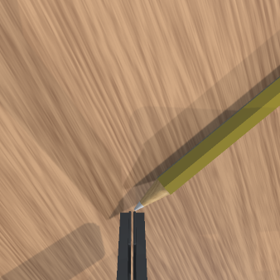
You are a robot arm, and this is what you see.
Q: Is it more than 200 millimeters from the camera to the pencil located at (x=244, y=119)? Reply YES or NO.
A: NO.
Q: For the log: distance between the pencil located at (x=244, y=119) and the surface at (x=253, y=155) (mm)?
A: Approximately 26 millimeters.
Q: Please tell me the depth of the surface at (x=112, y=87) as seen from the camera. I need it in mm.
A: Approximately 114 millimeters.
